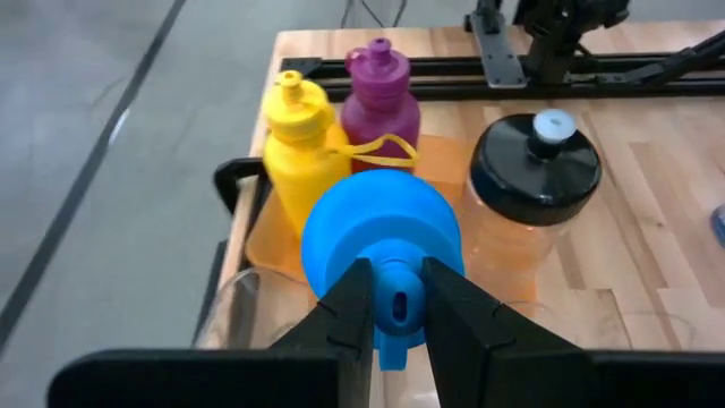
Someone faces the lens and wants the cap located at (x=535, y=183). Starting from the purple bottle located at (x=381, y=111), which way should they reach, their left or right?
left

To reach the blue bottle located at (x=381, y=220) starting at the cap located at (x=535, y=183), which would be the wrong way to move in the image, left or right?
right

